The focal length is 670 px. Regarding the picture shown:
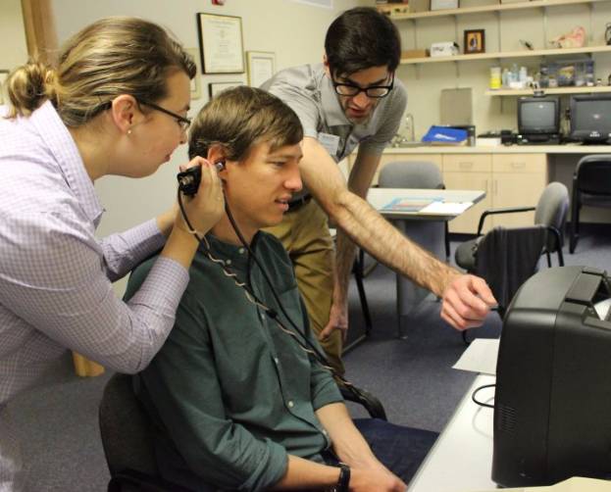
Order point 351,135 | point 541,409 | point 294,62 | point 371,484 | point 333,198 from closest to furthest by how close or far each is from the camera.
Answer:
point 541,409 → point 371,484 → point 333,198 → point 351,135 → point 294,62

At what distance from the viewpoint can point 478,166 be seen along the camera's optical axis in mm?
5602

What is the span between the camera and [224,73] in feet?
14.7

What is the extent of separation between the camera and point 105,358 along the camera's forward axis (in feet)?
3.39

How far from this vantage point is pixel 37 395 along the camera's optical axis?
3182mm

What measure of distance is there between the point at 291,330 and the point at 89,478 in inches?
55.2

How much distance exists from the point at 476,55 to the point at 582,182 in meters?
1.57

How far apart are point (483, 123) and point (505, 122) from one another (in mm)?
197

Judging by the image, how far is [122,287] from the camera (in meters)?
3.54

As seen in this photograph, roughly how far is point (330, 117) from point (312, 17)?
365 centimetres

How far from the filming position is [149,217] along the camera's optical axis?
3939mm

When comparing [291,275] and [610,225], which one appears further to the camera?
[610,225]

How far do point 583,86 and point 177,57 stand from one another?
5.15 metres

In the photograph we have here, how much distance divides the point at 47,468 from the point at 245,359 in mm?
1605

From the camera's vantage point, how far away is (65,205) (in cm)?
97

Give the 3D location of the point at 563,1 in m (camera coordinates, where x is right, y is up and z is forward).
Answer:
(2.10, 1.99, 5.42)

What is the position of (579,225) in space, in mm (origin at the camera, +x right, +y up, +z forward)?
(2368, 174, 5766)

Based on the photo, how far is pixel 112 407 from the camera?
1.23 meters

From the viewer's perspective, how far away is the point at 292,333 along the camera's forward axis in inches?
58.1

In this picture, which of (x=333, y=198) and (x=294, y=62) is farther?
(x=294, y=62)

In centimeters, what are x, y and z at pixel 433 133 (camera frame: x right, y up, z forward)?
(114, 99, 589)

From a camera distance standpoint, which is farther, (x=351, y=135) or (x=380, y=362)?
(x=380, y=362)

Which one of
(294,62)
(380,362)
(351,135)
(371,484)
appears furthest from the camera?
(294,62)
